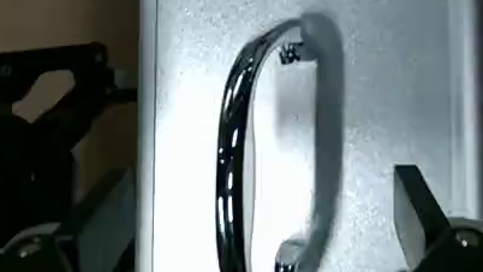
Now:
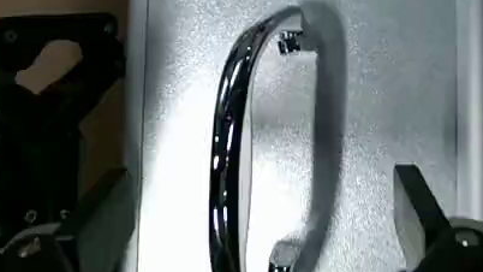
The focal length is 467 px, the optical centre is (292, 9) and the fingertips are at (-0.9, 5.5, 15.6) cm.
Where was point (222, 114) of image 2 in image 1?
[226, 123]
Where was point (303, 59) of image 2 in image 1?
[303, 69]
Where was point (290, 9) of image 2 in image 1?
[290, 21]
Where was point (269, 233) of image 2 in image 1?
[274, 234]
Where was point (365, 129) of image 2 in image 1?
[364, 134]
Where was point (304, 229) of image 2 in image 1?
[308, 229]
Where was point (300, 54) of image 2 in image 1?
[301, 64]
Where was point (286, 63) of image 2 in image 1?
[287, 72]
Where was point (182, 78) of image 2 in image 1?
[190, 88]
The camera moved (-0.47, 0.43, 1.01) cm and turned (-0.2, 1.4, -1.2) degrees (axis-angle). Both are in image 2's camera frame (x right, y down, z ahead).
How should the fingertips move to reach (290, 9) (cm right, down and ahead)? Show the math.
Same point in image 1: (290, 21)
Lens distortion: small, but the parallax is too slight for a reliable depth
Depth by eye ~ 18.9 cm
Right of the camera = (x - centre x) * depth / focal length = (290 - 292) * 18.9 / 467 = -0.1 cm
Down from the camera = (y - centre y) * depth / focal length = (9 - 9) * 18.9 / 467 = 0.0 cm
Offset = (right, down, depth) - fingertips = (-0.1, 0.0, 18.9) - (-0.9, 5.5, 15.6) = (0.8, -5.5, 3.3) cm
Between the fingers? no
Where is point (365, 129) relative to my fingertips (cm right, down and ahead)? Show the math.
Same point in image 1: (364, 134)
Lens distortion: small
With the camera's turn undone = (364, 134) rotated by (0.2, -1.4, 1.2) degrees = (350, 133)
Parallax in x = 350 - 365 = -15 px
Pixels from centre = 350 - 292 = 58 px
Depth = (focal length * move right - pixels from centre * move ahead) / parallax = (467 * (-0.47) - 58 * 1.01) / (-15) = (-219.49 - 58.58) / (-15) = -278.07 / (-15) = 18.5 cm
Right of the camera = (x - centre x) * depth / focal length = (365 - 292) * 18.5 / 467 = 2.9 cm
Down from the camera = (y - centre y) * depth / focal length = (129 - 9) * 18.5 / 467 = 4.8 cm
Offset = (right, down, depth) - fingertips = (2.9, 4.8, 18.5) - (-0.9, 5.5, 15.6) = (3.8, -0.7, 2.9) cm
Between the fingers? no
